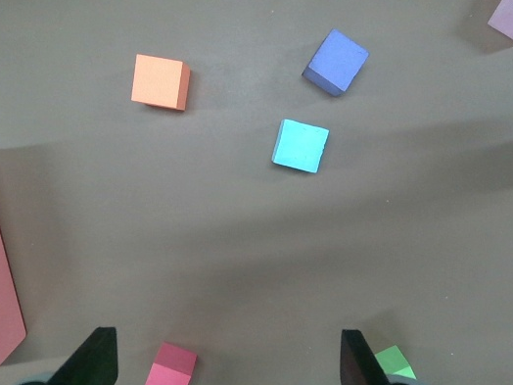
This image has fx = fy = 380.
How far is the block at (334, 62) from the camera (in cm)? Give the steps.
Real size ≈ 5.9 cm
Edge pixels: (317, 50), (355, 76)
Size in the image = sqrt((355 - 317)^2 + (76 - 50)^2) = 46 px
Distance from the camera = focal length * real size / size in the image = 380 * 5.9 / 46 = 48.7 cm
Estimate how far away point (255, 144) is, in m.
0.559
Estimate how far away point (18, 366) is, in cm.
60.7
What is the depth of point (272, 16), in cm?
53.3
